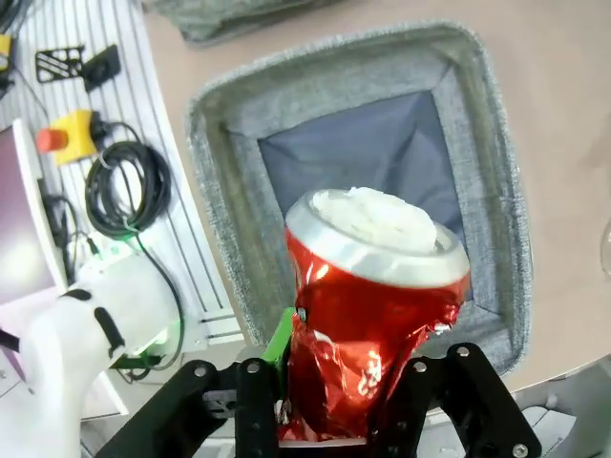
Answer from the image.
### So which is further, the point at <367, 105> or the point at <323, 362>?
The point at <367, 105>

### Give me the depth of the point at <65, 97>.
Roughly 18.8 inches

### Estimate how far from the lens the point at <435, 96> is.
Roughly 10.5 inches

